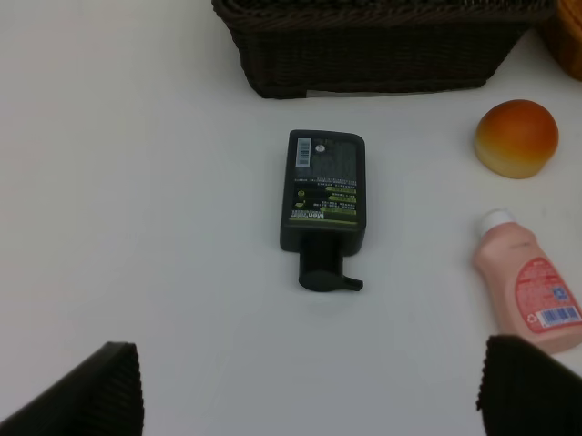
Question: Estimate the camera's range to the spot at 307,326. Report lengths in centimeters. Answer in JSON.
Answer: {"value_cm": 39}

Question: dist the spot at 266,234 to the spot at 529,349 in centimeters? Answer in JSON.
Answer: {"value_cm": 34}

Question: I want to know how far the spot at 353,88 is from the camera. Report lengths in centimeters. Answer in JSON.
Answer: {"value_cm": 53}

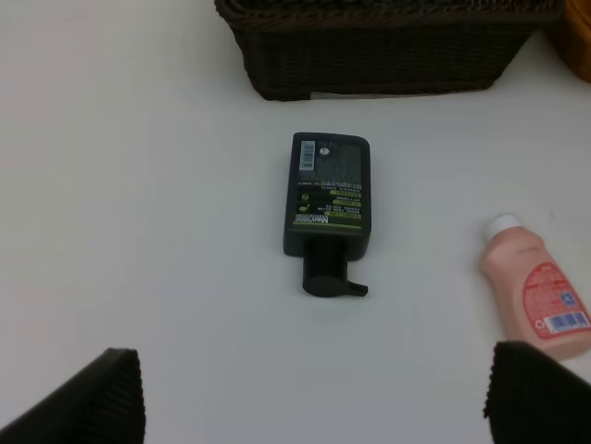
Question: Estimate the camera's range to the spot at 166,143. Report lengths in centimeters. Answer in JSON.
Answer: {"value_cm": 49}

Question: dist the spot at 448,193 to the spot at 527,177 in centimeters? Answer in JSON.
Answer: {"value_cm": 7}

Question: I want to know how far the spot at 448,193 is from the camera. Report lengths in centimeters. Answer in JSON.
Answer: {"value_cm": 48}

